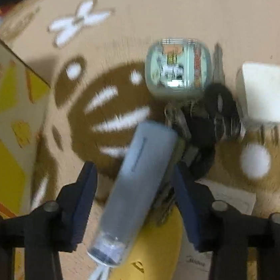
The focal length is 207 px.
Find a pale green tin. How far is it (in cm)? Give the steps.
Location: (179, 69)
Edges: (144, 69), (210, 69)
Apparent size = 210 − 144 = 66 px
Real size ≈ 5.5 cm
Distance from the camera = focal length × real size / apparent size = 207 × 5.5 / 66 = 17.2 cm
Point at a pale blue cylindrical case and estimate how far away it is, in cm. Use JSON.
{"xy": [136, 186], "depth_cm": 12.5}
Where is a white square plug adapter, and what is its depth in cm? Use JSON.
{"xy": [268, 93], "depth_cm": 13.5}
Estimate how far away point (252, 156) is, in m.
0.140
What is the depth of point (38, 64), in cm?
24.6
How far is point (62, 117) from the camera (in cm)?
20.1
